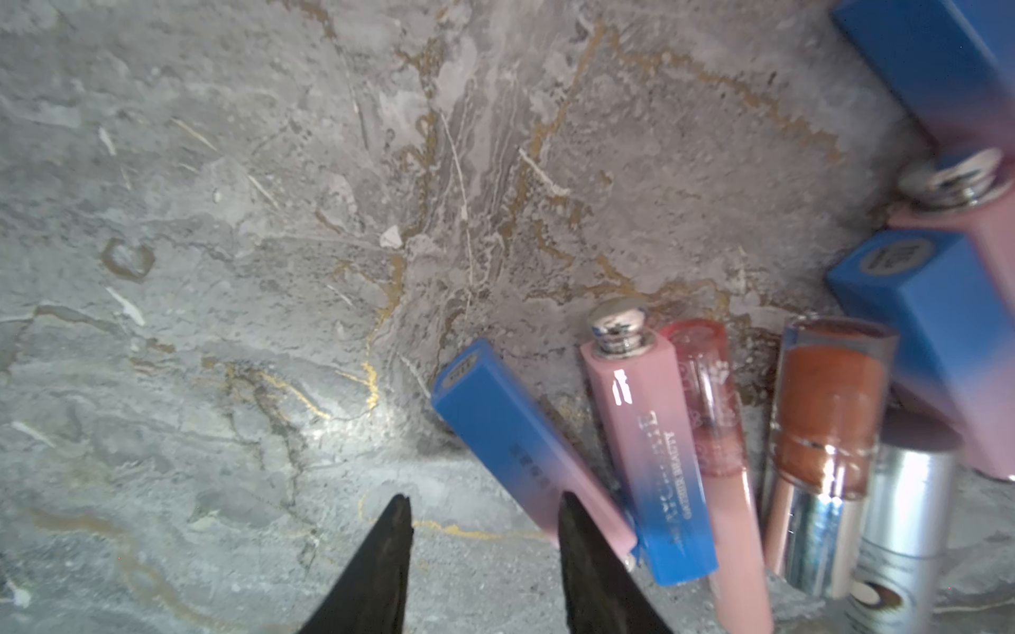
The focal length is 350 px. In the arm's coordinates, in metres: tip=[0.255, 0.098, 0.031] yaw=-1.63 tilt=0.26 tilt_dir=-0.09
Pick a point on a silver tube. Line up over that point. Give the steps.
Silver tube: pixel (901, 520)
Spot straight below the gripper: (489, 458)
Error right in the image ≈ 0.124 m
Error up in the image ≈ -0.009 m
Image right, in the arm's axes = (cos(yaw), sin(yaw)) = (cos(-1.63), sin(-1.63)) = (-0.059, -0.998)
Image up, in the arm's axes = (-sin(yaw), cos(yaw)) = (0.998, -0.059)
Move = error right × image right + error up × image up = 0.124 × (-0.059, -0.998) + (-0.009) × (0.998, -0.059) = (-0.016, -0.123) m
Goal = tip + move = (0.255, 0.098) + (-0.016, -0.123) = (0.239, -0.025) m
Distance to move = √((-0.016)² + (-0.123)²) = 0.124 m
Lined up before moving (within 0.02 m)? 0.124 ≥ 0.02, so no
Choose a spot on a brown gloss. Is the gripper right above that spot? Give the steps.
Brown gloss: pixel (830, 406)
Spot straight below the gripper: (489, 458)
Error right in the image ≈ 0.094 m
Error up in the image ≈ 0.027 m
Image right, in the arm's axes = (cos(yaw), sin(yaw)) = (cos(-1.63), sin(-1.63)) = (-0.059, -0.998)
Image up, in the arm's axes = (-sin(yaw), cos(yaw)) = (0.998, -0.059)
Move = error right × image right + error up × image up = 0.094 × (-0.059, -0.998) + 0.027 × (0.998, -0.059) = (0.021, -0.095) m
Goal = tip + move = (0.255, 0.098) + (0.021, -0.095) = (0.276, 0.003) m
Distance to move = √(0.021² + (-0.095)²) = 0.097 m
Lined up (within 0.02 m)? 0.097 ≥ 0.02, so no
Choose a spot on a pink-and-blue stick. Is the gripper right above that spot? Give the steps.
Pink-and-blue stick: pixel (646, 449)
Spot straight below the gripper: (489, 458)
Error right in the image ≈ 0.043 m
Error up in the image ≈ 0.015 m
Image right, in the arm's axes = (cos(yaw), sin(yaw)) = (cos(-1.63), sin(-1.63)) = (-0.059, -0.998)
Image up, in the arm's axes = (-sin(yaw), cos(yaw)) = (0.998, -0.059)
Move = error right × image right + error up × image up = 0.043 × (-0.059, -0.998) + 0.015 × (0.998, -0.059) = (0.012, -0.044) m
Goal = tip + move = (0.255, 0.098) + (0.012, -0.044) = (0.267, 0.054) m
Distance to move = √(0.012² + (-0.044)²) = 0.046 m
Lined up (within 0.02 m)? 0.046 ≥ 0.02, so no
